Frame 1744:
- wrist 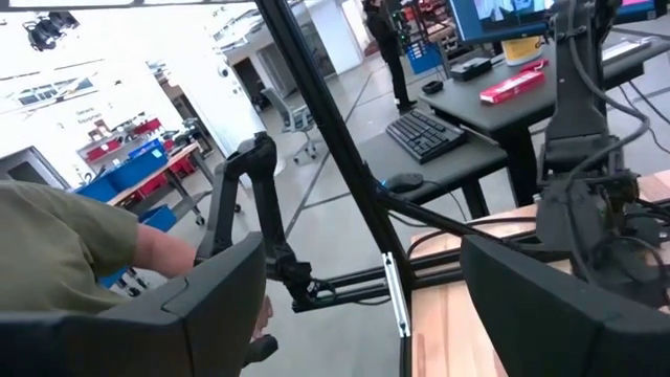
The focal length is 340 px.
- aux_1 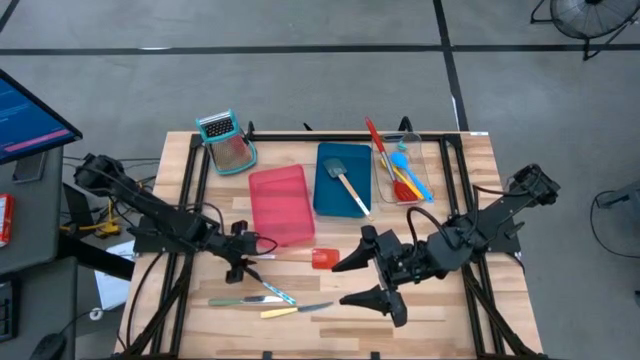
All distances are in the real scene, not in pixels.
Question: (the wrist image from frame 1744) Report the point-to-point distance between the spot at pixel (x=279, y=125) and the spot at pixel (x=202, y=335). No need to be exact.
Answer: That's roughly 6.2 meters.

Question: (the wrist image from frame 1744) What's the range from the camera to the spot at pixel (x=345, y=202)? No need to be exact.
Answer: Close to 3.4 meters.

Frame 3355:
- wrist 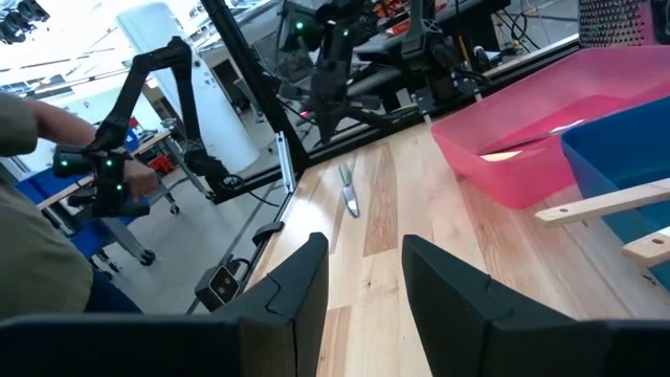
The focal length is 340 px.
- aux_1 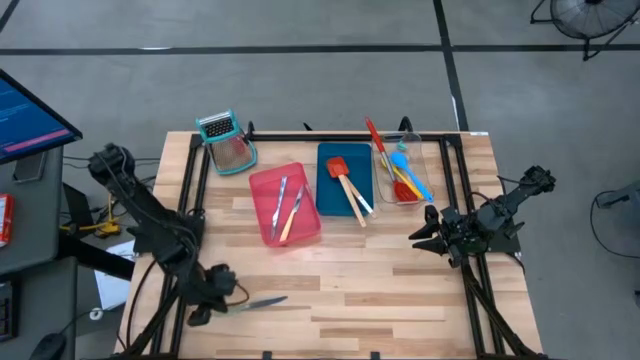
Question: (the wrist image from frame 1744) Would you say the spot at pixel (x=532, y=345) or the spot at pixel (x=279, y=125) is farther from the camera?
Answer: The more distant is the spot at pixel (x=279, y=125).

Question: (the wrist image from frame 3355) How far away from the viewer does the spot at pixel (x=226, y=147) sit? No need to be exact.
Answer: It's about 4.7 meters away.

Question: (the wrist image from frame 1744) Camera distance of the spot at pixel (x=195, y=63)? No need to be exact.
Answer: Maybe 4.4 meters.

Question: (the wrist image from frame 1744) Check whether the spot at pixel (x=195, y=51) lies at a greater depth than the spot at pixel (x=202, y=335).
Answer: yes

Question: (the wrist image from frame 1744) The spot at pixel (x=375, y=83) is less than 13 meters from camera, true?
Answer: yes

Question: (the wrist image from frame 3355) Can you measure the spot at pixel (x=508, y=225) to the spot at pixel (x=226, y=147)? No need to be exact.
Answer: Estimated: 4.7 meters.

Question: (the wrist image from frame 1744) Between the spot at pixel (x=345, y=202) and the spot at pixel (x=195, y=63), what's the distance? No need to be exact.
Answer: Looks like 2.8 meters.

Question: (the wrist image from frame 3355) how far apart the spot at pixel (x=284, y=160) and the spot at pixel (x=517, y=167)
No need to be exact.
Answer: Just about 0.5 meters.

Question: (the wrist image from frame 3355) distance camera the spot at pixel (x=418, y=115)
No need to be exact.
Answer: The spot at pixel (x=418, y=115) sits about 0.8 meters away.

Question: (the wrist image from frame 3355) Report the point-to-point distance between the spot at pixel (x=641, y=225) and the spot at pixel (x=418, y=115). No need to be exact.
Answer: Roughly 0.6 meters.

